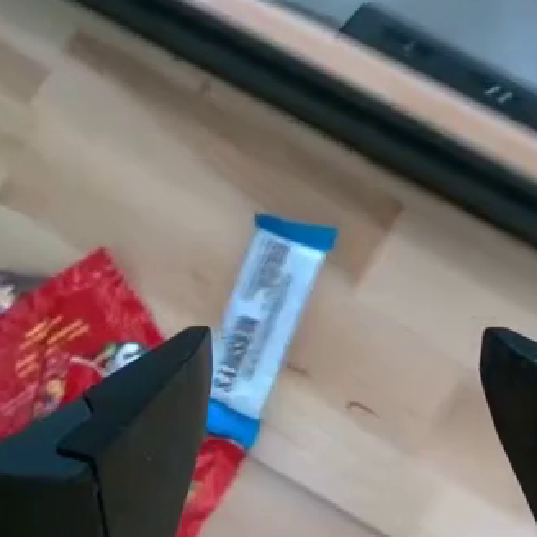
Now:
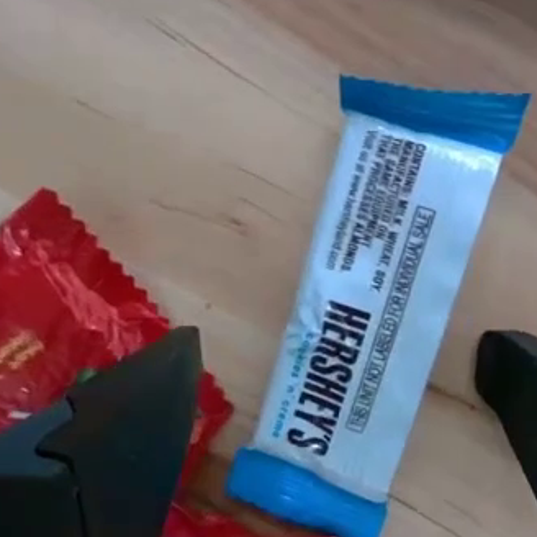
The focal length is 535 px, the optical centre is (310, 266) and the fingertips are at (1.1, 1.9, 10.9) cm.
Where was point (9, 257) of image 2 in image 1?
[75, 282]
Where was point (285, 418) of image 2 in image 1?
[215, 373]
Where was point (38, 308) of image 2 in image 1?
[87, 309]
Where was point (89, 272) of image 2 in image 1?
[116, 293]
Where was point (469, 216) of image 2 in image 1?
[308, 279]
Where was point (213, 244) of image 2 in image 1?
[182, 284]
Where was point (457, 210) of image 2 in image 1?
[303, 276]
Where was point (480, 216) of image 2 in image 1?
[313, 279]
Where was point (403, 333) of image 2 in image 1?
[273, 332]
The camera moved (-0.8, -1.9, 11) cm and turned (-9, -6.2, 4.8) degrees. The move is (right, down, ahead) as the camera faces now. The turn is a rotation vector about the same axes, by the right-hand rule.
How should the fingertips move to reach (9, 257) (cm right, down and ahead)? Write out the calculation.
In image 1: (75, 282)
Lens distortion: small
Corrected for the turn = (75, 282) rotated by (9, 6.2, -4.8) degrees = (139, 215)
Disparity in x = 139 - 9 = 130 px
Pixels from centre = 139 - 310 = -171 px
Depth = (focal length × move right - pixels from centre × move ahead) / disparity = (535 × (-0.8) - (-171) × 11) / 130 = (-428 - (-1881)) / 130 = 1453 / 130 = 11.2 cm
Right of the camera = (x - centre x) × depth / focal length = (9 - 310) × 11.2 / 535 = -6.3 cm
Down from the camera = (y - centre y) × depth / focal length = (257 - 266) × 11.2 / 535 = -0.2 cm
From the fingertips = (right, down, depth) - fingertips = (-6.3, -0.2, 11.2) - (1.1, 1.9, 10.9) = (-7.4, -2.1, 0.3) cm
Would the fingertips close on that exact spot? no
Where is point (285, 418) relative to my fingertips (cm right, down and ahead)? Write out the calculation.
In image 1: (215, 373)
Lens distortion: small
Corrected for the turn = (215, 373) rotated by (9, 6.2, -4.8) degrees = (281, 292)
Disparity in y = 292 - 418 = -126 px
Pixels from centre = 292 - 266 = 26 px
Depth = (focal length × move down - pixels from centre × move ahead) / disparity = (535 × (-1.9) - 26 × 11) / (-126) = (-1016.5 - 286) / (-126) = -1302.5 / (-126) = 10.3 cm
Right of the camera = (x - centre x) × depth / focal length = (285 - 310) × 10.3 / 535 = -0.5 cm
Down from the camera = (y - centre y) × depth / focal length = (418 - 266) × 10.3 / 535 = 2.9 cm
From the fingertips = (right, down, depth) - fingertips = (-0.5, 2.9, 10.3) - (1.1, 1.9, 10.9) = (-1.6, 1.0, -0.6) cm
Would the fingertips close on that exact spot? yes
